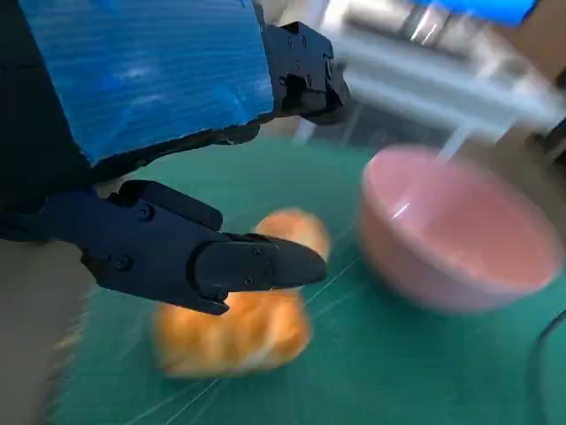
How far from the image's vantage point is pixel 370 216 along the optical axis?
1.112ft

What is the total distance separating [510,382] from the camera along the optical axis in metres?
0.325

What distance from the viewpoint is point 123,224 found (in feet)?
0.253

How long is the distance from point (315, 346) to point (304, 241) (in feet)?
0.301

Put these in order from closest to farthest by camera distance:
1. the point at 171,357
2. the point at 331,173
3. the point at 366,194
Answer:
1. the point at 171,357
2. the point at 366,194
3. the point at 331,173

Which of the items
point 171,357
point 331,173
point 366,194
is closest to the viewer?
point 171,357

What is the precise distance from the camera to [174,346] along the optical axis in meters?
0.231

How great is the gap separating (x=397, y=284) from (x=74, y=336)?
27.8 centimetres

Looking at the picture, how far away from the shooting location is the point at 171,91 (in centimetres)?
6.1

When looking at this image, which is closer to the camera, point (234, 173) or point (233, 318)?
point (233, 318)

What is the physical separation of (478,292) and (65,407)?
1.041ft

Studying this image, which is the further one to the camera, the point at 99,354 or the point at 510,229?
the point at 510,229

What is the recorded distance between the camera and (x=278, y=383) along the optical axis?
0.267 m

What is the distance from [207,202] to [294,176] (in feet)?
0.451

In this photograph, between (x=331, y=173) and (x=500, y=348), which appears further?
(x=331, y=173)

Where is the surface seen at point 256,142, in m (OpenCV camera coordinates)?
(-0.038, -0.106, 0.515)

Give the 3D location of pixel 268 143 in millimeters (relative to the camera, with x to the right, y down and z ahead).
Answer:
(-20, -107, 524)

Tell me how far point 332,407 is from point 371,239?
0.155 m

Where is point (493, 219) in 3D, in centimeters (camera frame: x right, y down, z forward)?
(23.6, 0.5, 38.4)

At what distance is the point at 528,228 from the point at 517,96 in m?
0.790

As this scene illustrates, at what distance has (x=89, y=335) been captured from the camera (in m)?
0.256

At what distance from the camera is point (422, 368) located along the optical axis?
0.310 m

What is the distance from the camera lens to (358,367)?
29.5 cm
